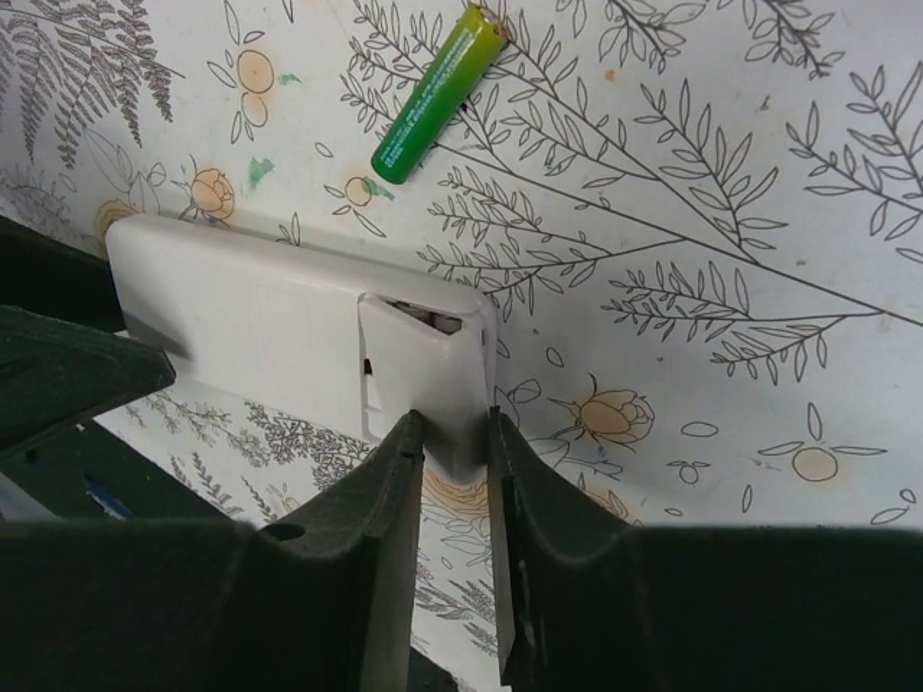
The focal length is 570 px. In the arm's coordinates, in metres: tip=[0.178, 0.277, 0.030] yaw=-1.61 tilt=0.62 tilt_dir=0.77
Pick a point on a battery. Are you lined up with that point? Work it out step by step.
Battery: at (476, 39)
Going straight down, the gripper lands at: (456, 425)
Error right in the image: about 0.002 m
Error up in the image: about 0.089 m
Image right, in the arm's axes = (cos(yaw), sin(yaw)) = (cos(-1.61), sin(-1.61)) = (-0.039, -0.999)
Image up, in the arm's axes = (-sin(yaw), cos(yaw)) = (0.999, -0.039)
Move = error right * image right + error up * image up = 0.002 * (-0.039, -0.999) + 0.089 * (0.999, -0.039) = (0.089, -0.005) m
New position = tip + move = (0.178, 0.277) + (0.089, -0.005) = (0.267, 0.272) m
Length of the move = sqrt(0.089^2 + (-0.005)^2) = 0.089 m
Lined up (within 0.02 m)? 0.089 >= 0.02, so no
